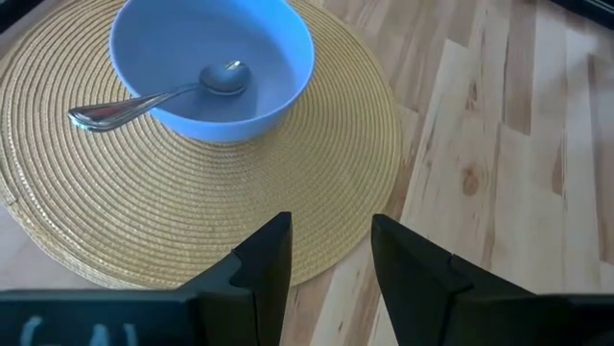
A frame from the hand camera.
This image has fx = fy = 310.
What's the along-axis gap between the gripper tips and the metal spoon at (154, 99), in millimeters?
around 110 millimeters

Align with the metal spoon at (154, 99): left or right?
left

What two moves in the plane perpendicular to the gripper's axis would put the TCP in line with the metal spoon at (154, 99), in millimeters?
112 millimeters left / 33 millimeters up

